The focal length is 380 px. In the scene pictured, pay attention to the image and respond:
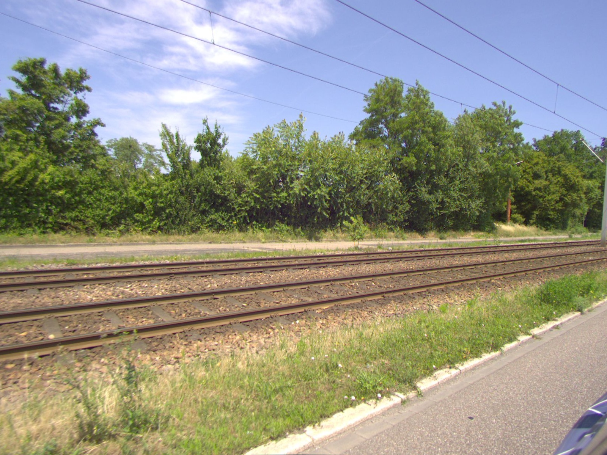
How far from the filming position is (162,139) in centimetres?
1708

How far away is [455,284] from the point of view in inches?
340

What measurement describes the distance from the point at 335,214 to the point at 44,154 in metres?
15.7

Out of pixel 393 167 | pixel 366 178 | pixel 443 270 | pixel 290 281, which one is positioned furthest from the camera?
pixel 393 167

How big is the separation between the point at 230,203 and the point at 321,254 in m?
7.34

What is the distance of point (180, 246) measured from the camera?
15375mm

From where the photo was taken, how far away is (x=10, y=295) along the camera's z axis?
6090mm

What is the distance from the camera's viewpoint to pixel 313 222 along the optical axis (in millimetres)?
23238

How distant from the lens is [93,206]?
15575 mm

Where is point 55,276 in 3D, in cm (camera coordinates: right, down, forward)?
(-532, 102, 800)

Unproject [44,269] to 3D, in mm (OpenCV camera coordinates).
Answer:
(-5524, 851, 7962)

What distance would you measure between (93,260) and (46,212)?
24.1 ft

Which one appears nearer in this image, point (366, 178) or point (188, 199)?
point (188, 199)

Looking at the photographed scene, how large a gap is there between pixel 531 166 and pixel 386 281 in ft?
183

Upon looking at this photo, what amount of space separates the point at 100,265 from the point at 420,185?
934 inches

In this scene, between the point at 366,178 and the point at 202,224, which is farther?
the point at 366,178

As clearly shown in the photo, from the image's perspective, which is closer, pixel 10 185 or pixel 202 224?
pixel 10 185

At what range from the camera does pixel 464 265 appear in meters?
11.9

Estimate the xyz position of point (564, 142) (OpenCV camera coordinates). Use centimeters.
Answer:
(4729, -1476, 6881)

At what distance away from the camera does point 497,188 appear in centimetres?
3812

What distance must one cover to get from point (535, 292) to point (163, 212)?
14.9m

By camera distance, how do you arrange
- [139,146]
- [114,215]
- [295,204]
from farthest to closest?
[139,146]
[295,204]
[114,215]

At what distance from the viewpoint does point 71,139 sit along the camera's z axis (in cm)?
1583
